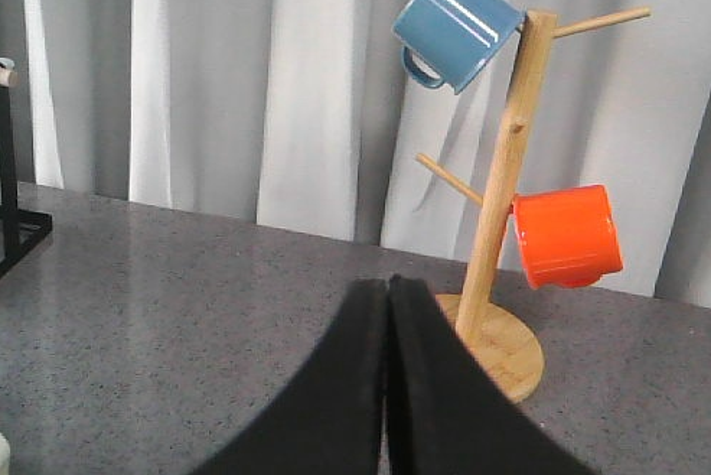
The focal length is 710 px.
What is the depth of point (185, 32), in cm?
67.3
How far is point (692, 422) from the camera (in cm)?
56.1
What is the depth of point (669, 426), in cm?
55.2
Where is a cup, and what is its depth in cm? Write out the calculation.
Position in the image: (455, 23)
Edge pixels: (411, 0), (488, 61)
Size in pixels = √((488 - 411)² + (61 - 0)²) = 98 px
Actual size ≈ 6.6 cm
Depth = focal length × actual size / size in pixels = 710 × 6.6 / 98 = 47.8 cm
